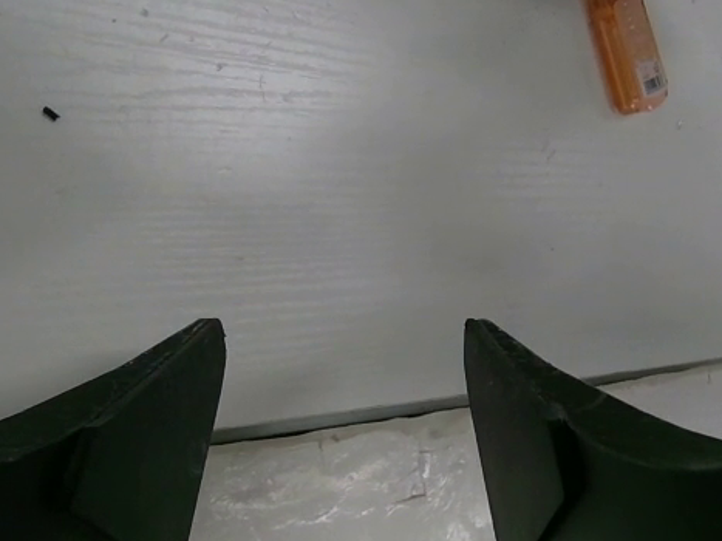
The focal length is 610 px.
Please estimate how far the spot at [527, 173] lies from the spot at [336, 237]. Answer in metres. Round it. 0.09 metres or so.
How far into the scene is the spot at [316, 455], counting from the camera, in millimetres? Somewhere near 202 millimetres.
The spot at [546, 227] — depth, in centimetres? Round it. Estimated at 25 centimetres.
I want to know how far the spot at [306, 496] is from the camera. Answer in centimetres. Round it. Depth: 20 centimetres.
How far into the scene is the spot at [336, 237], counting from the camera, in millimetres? Somewhere near 204 millimetres.
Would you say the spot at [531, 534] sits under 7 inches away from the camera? Yep
